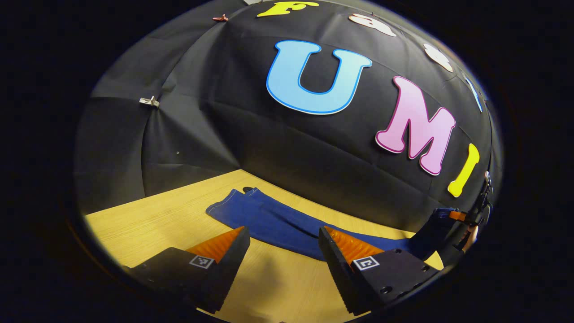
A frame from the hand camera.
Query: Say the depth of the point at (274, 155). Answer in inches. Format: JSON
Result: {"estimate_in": 20.4}
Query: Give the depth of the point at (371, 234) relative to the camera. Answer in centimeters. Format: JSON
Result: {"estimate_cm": 39.2}
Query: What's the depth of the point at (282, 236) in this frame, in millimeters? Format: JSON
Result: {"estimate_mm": 300}
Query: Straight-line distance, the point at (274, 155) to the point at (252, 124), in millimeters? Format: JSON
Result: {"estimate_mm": 151}
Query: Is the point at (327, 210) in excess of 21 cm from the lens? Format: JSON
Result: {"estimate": true}
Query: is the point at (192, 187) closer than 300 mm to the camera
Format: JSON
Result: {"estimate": false}
